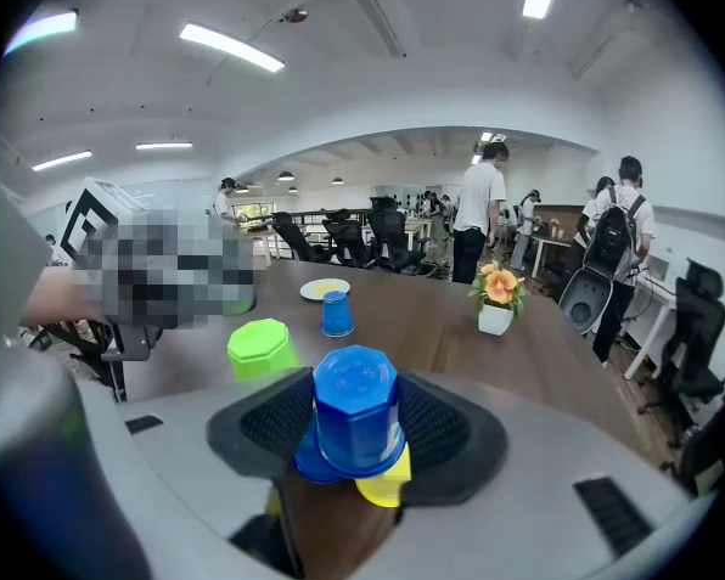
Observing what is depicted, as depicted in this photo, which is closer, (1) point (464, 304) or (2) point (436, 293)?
(1) point (464, 304)

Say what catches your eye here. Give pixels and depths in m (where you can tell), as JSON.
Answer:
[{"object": "yellow cup", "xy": [385, 485]}, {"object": "upside-down blue cup", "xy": [354, 410], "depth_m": 0.093}]

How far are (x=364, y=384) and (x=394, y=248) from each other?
6.498 feet

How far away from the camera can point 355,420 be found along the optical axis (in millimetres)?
92

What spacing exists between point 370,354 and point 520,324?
461mm

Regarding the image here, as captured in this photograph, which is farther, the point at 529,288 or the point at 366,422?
the point at 529,288

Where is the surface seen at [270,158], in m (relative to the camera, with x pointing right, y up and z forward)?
(-1.852, 2.645, 2.974)

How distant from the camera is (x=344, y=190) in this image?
4.466 metres

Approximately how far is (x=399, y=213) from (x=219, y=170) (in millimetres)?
5295

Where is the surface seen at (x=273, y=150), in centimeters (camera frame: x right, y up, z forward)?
(-177.0, 276.6, 286.7)

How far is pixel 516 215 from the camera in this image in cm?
294.1

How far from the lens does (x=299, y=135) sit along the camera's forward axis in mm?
2546

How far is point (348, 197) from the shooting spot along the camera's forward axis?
14.859ft

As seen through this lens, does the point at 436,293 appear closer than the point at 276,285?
Yes

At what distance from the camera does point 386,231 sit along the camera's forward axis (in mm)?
1892

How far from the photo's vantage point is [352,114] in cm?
210.6

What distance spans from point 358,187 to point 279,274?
14.794 feet

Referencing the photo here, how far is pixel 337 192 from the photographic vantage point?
4.489m
